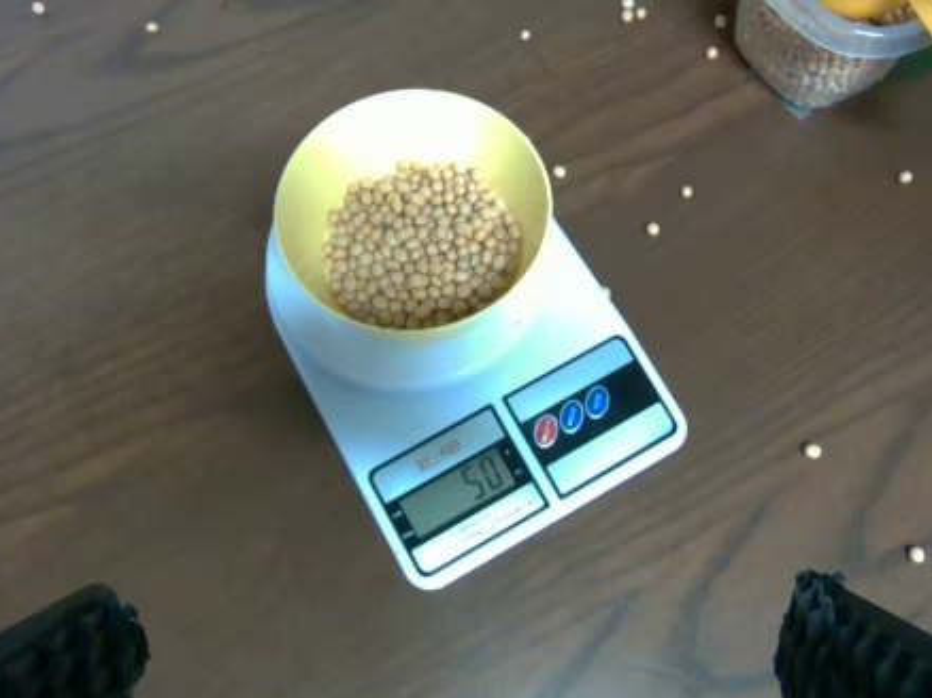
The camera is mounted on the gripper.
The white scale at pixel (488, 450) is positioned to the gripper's right.
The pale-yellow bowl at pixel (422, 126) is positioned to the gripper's left.
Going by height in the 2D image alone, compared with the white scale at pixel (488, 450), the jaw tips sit lower.
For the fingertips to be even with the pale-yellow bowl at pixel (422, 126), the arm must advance 27.8cm.
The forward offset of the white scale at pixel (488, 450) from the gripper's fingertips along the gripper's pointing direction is 20.9cm.
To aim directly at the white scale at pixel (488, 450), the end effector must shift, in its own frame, down.
